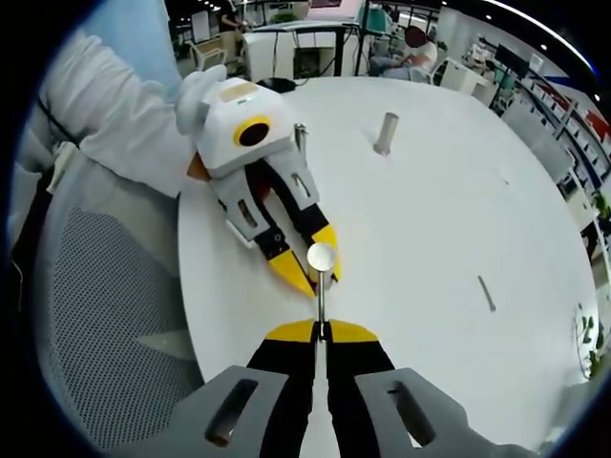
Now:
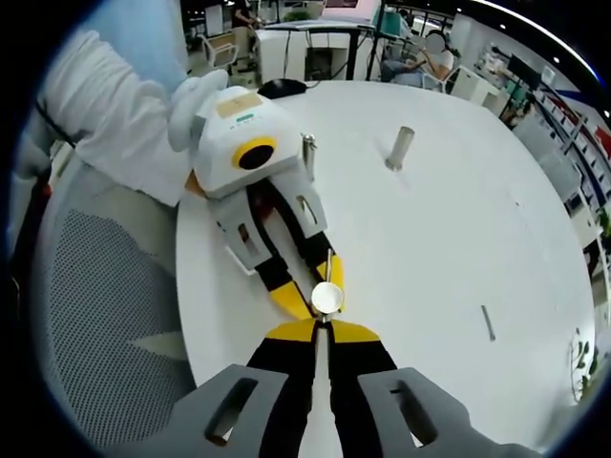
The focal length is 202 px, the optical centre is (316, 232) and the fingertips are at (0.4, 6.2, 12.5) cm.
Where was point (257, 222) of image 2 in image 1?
[255, 198]
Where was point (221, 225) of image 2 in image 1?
[223, 202]
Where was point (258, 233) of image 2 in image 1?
[256, 207]
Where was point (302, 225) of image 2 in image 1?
[296, 199]
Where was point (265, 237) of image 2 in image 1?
[264, 210]
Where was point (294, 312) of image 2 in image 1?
[292, 280]
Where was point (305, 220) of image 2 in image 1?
[299, 195]
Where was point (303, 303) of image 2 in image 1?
[300, 272]
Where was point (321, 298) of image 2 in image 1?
[316, 256]
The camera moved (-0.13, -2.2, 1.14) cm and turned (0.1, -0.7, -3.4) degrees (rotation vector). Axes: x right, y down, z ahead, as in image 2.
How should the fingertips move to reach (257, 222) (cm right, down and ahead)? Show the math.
Same point in image 1: (255, 198)
Lens distortion: small
With the camera's turn undone = (255, 198) rotated by (-0.1, 0.7, 3.4) degrees = (260, 195)
Shift in y = 195 - 222 = -27 px
Pixels from centre = 195 - 232 = -37 px
Depth = (focal length · move down - pixels from centre · move ahead) / shift = (202 · (-2.2) - (-37) · 1.14) / (-27) = (-444.4 - (-42.18)) / (-27) = -402.22 / (-27) = 14.9 cm
Right of the camera ≈ -4.5 cm
Down from the camera ≈ -0.7 cm
From the fingertips = (right, down, depth) - fingertips = (-4.5, -0.7, 14.9) - (0.4, 6.2, 12.5) = (-4.9, -6.9, 2.4) cm
Between the fingers? no
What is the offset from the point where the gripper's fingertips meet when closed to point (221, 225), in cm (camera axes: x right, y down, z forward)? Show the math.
Same point in image 1: (223, 202)
Lens distortion: too large to triangulate
Depth ≈ 13.9 cm
Right of the camera ≈ -7.1 cm
Down from the camera ≈ -0.5 cm
From the fingertips = (right, down, depth) - fingertips = (-7.1, -0.5, 13.9) - (0.4, 6.2, 12.5) = (-7.5, -6.7, 1.4) cm
Between the fingers? no
